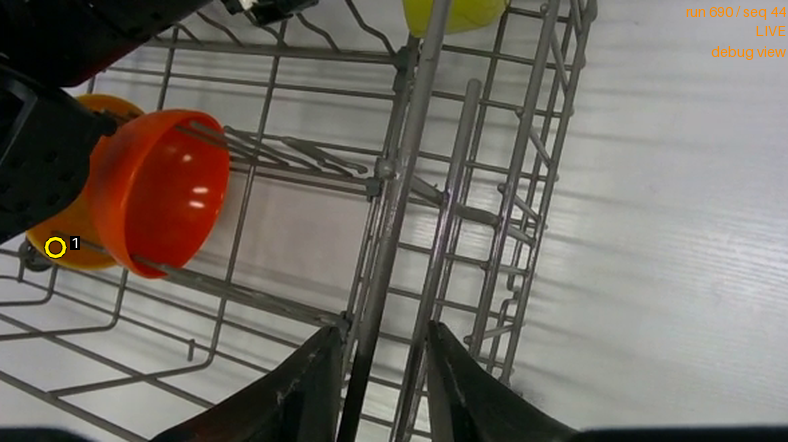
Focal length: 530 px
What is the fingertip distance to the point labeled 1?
31 centimeters

